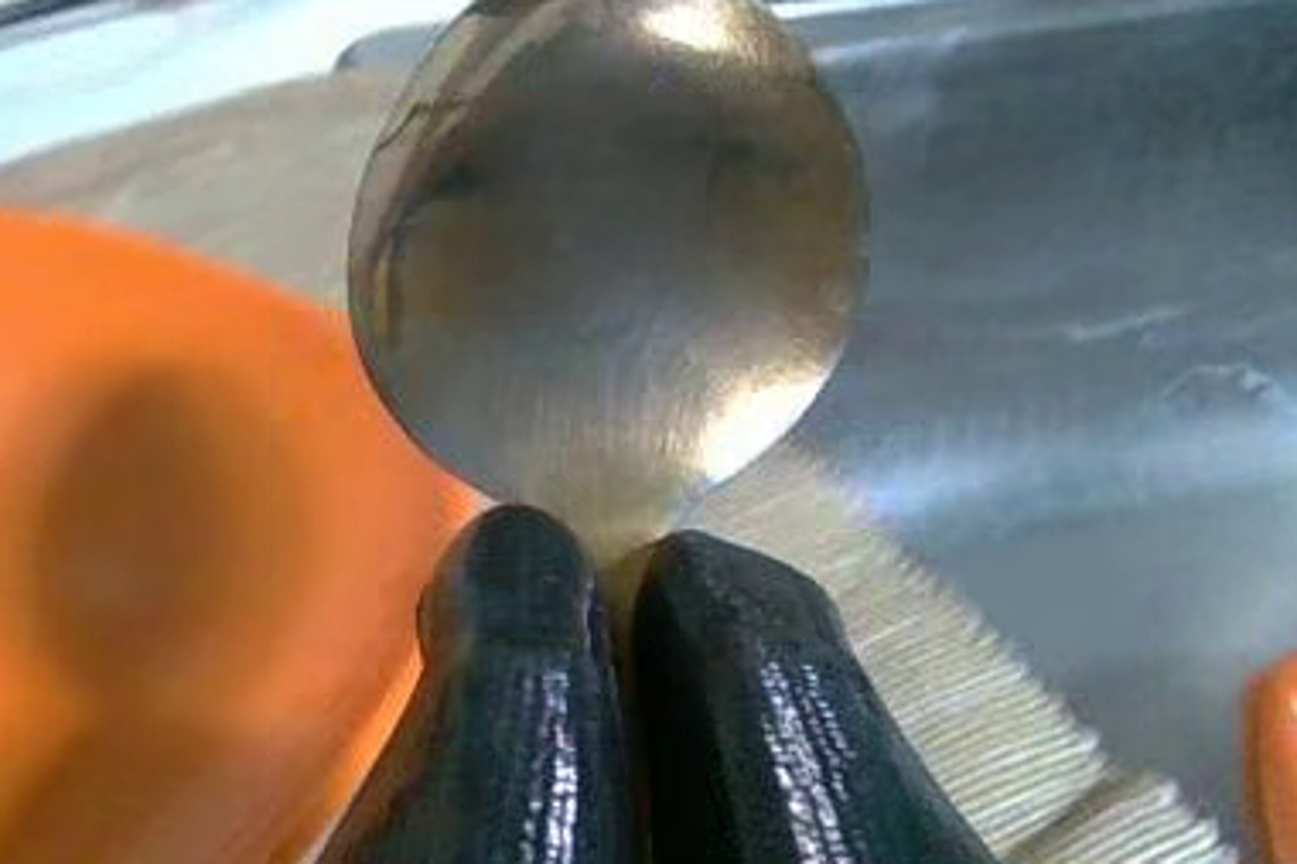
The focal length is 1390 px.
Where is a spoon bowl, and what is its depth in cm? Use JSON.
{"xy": [609, 254], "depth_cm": 11.0}
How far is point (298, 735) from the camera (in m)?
0.171
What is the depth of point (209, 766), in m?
0.168
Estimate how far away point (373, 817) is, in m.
0.069
